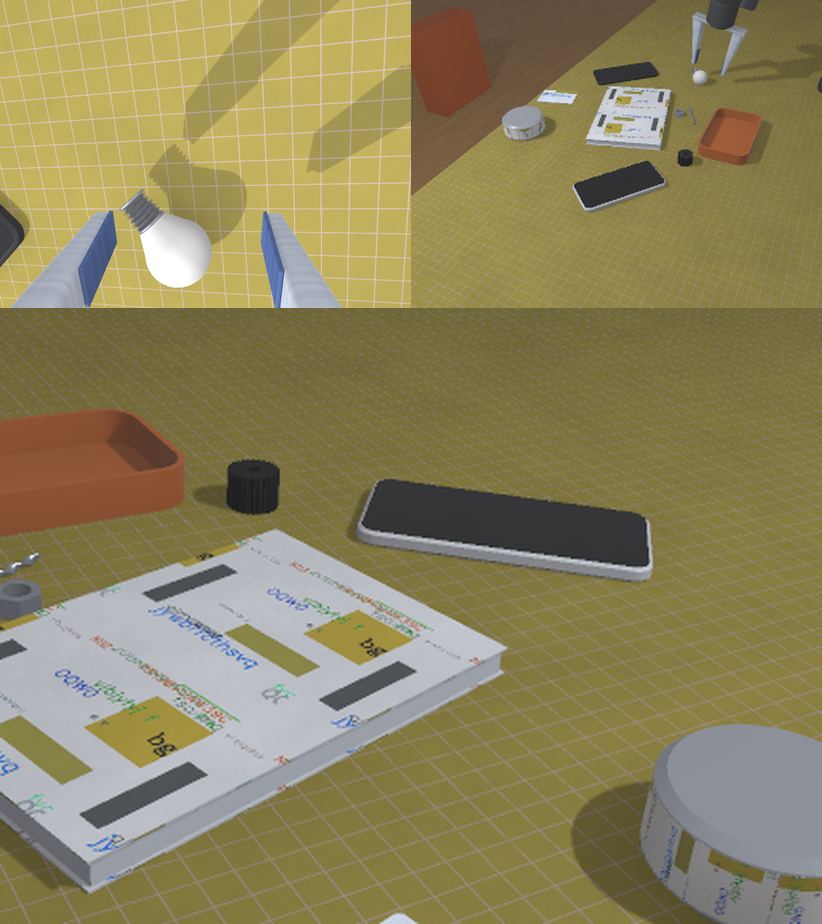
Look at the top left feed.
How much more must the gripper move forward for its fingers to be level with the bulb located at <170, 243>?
0.5 centimeters.

